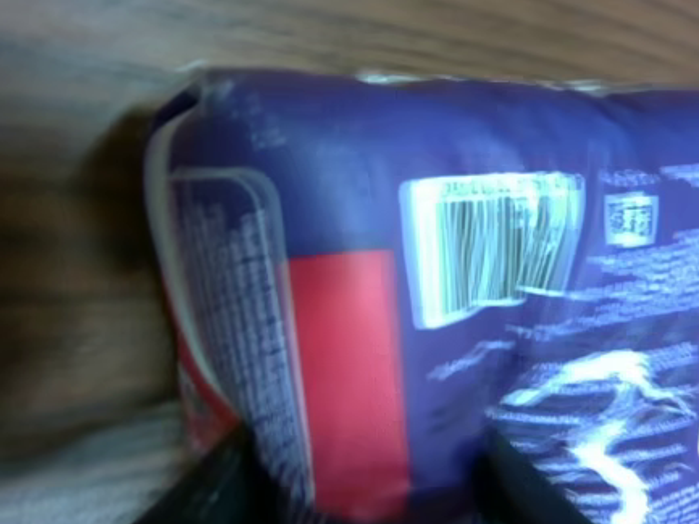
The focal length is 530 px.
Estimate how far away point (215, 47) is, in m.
0.10
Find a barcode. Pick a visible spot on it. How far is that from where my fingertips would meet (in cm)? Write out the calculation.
Where the fingertips would meet: pixel (362, 451), depth ≈ 9.5 cm
Barcode: pixel (491, 223), depth ≈ 7.1 cm
Forward = object depth - fingertip depth = 7.1 - 9.5 = -2.4 cm
Right of the fingertips ≈ 1.8 cm
Down from the fingertips ≈ -4.0 cm
Straight-line distance = √(forward² + right² + down²) = √((-2.4)² + 1.8² + (-4.0)²) = 5.0 cm
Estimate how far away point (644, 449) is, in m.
0.10
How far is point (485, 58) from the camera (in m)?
0.14
